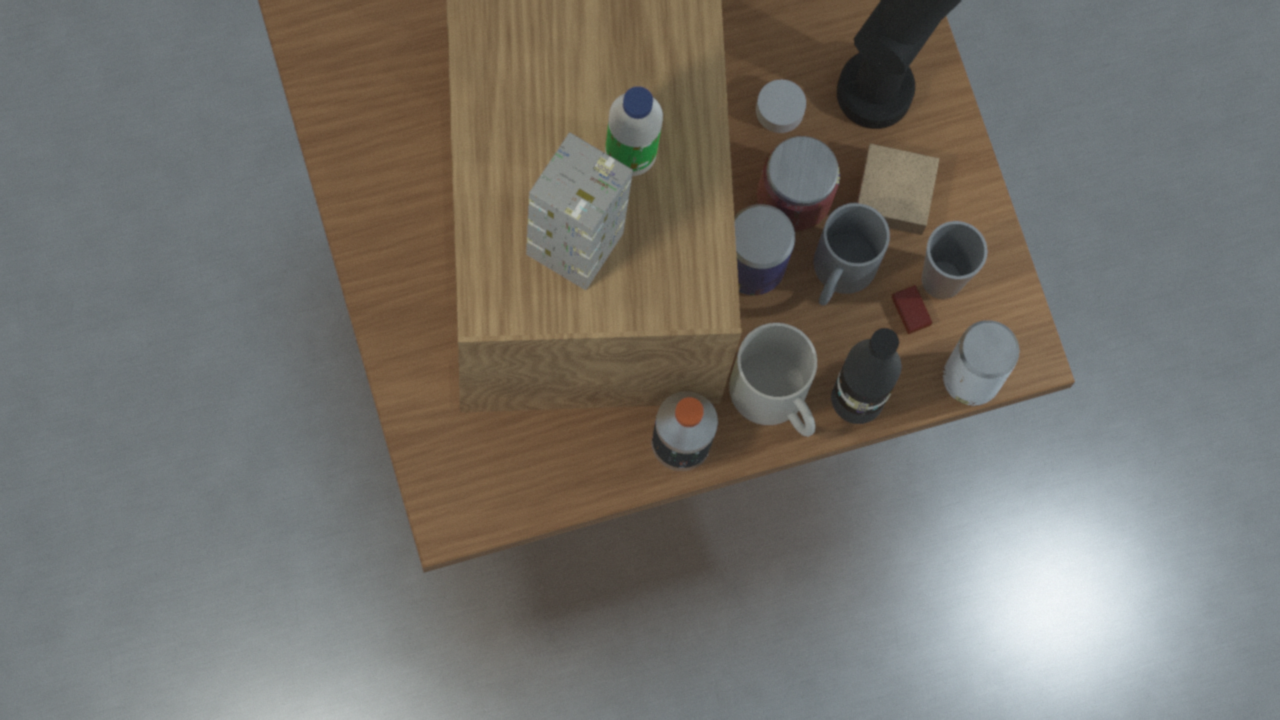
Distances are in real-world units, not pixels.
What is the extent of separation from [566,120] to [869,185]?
429 millimetres

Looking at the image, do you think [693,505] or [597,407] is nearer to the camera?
[597,407]

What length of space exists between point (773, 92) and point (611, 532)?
76.9 centimetres

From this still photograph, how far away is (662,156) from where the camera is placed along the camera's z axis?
3088 mm

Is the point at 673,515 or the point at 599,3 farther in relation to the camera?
the point at 673,515

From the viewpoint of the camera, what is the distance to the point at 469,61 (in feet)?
10.187

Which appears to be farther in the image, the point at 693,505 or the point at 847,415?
the point at 693,505

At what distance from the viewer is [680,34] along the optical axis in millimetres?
3126

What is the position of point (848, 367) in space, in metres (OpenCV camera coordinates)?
(0.223, 0.008, 3.184)

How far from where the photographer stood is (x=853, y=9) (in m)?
3.450

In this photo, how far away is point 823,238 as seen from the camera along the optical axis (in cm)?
326.9

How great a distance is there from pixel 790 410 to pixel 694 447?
13.4cm

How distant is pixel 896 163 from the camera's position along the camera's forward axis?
3364mm

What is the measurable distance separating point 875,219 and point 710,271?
1.006 ft

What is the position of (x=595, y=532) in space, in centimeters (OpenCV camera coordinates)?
(-5.8, 22.7, 391.0)

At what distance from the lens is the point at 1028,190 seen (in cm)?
407.1

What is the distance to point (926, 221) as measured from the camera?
3347mm
